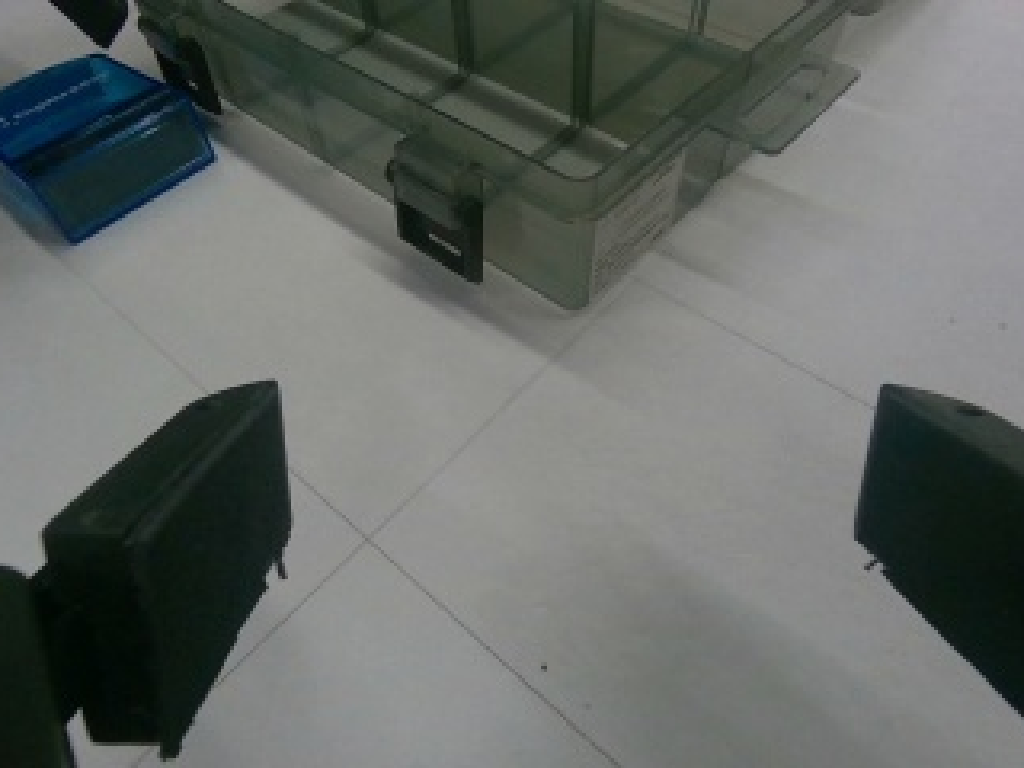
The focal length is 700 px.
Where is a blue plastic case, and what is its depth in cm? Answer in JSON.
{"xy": [91, 129], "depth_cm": 19.7}
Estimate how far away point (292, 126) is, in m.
0.21
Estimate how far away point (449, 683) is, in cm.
12.6
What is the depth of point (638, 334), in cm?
17.3
